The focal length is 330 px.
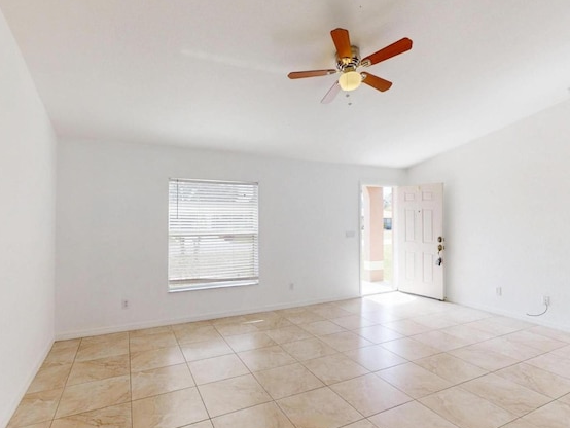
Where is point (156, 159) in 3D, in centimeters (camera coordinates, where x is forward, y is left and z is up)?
(435, 170, 72)

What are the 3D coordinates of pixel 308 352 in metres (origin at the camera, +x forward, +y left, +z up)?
(3.47, -0.25, -1.47)

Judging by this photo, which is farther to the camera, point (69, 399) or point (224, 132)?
point (224, 132)

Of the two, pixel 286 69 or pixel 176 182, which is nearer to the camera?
pixel 286 69

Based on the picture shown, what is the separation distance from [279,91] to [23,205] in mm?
2416

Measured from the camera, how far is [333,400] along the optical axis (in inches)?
100

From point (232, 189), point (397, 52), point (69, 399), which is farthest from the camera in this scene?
point (232, 189)

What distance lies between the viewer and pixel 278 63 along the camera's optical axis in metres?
2.79

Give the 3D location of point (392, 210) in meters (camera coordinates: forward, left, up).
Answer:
(6.43, -2.14, 0.07)

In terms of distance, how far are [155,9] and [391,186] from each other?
5.14 m

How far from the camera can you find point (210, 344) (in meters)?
3.71

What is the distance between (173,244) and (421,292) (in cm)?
432

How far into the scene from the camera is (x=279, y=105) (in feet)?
11.5

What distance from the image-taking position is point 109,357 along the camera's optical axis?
3389 mm

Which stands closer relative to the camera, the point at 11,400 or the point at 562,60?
the point at 11,400

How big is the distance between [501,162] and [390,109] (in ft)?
7.24

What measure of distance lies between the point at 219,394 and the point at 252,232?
8.51 ft

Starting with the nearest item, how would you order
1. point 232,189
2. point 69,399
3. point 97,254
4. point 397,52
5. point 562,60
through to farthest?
1. point 397,52
2. point 69,399
3. point 562,60
4. point 97,254
5. point 232,189

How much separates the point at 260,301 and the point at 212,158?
2.26m

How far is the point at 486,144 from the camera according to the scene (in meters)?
4.92

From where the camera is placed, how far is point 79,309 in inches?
156

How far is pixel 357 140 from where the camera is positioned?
468cm

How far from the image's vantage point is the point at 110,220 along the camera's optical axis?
411 cm
